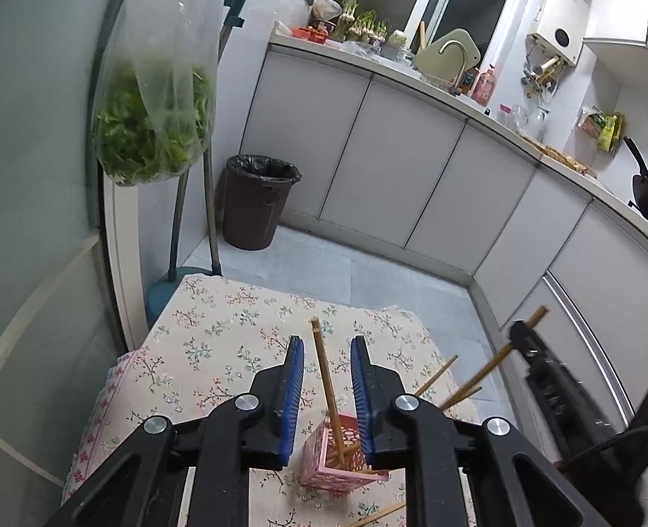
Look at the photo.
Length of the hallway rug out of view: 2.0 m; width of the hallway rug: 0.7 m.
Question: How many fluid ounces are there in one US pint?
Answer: There are 16 US fluid ounces in one US pint.

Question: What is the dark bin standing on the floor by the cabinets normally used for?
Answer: It is normally used for holding rubbish until it is thrown out.

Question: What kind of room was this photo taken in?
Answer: It was taken in a kitchen.

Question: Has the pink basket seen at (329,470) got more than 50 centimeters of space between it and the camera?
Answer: no

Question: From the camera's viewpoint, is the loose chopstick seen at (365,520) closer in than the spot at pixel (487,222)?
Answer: yes

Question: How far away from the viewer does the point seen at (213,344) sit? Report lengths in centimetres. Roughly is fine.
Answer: Approximately 43 centimeters.

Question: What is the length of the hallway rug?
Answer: The hallway rug is 2.0 m long.

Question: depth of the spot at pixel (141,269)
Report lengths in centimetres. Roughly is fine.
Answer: Approximately 63 centimeters.

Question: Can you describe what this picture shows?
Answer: A black gripper with blue-lined jaws reaches over a flower-patterned cloth holding a small pink basket and several wooden sticks, with grey kitchen cabinets, a dark bin and a hanging bag of greens behind.

